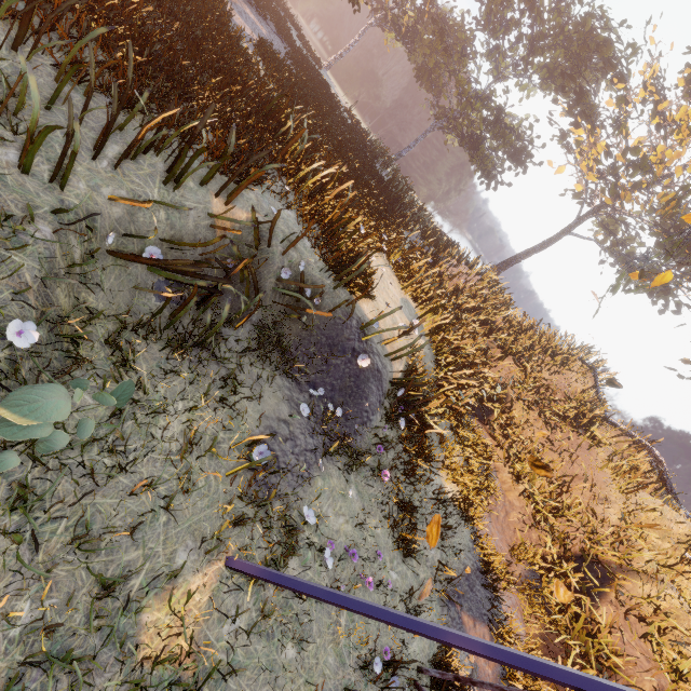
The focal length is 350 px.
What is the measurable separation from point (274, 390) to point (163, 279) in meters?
2.47

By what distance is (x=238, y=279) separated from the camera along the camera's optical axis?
20.4 feet

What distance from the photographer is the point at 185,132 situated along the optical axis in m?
5.64

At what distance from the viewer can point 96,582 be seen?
9.92ft

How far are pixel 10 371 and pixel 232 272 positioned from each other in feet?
9.48

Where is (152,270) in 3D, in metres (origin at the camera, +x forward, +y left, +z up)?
(4.67, 2.61, 1.01)

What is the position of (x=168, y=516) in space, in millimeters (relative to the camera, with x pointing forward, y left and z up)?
(3730, 1906, -1848)

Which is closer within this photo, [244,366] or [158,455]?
[158,455]

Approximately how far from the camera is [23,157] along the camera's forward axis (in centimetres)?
314

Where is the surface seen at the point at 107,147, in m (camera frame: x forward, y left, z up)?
(4.29, 2.96, 2.46)

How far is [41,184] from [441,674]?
25.8 feet

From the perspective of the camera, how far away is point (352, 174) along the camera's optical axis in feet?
46.0

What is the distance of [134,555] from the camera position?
131 inches

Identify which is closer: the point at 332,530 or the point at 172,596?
the point at 172,596

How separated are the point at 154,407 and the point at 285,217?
16.0ft

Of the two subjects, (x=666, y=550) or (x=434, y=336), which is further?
(x=666, y=550)

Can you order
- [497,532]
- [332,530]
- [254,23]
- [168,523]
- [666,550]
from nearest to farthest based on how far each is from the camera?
1. [168,523]
2. [332,530]
3. [497,532]
4. [666,550]
5. [254,23]

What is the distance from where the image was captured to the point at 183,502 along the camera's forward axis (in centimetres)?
391

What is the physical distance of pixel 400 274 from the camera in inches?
484

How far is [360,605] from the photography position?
3.35 m

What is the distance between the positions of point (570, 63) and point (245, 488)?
35540 millimetres

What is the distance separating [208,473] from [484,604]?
22.7 feet

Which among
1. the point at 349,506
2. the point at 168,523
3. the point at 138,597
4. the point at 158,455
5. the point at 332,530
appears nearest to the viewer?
the point at 138,597
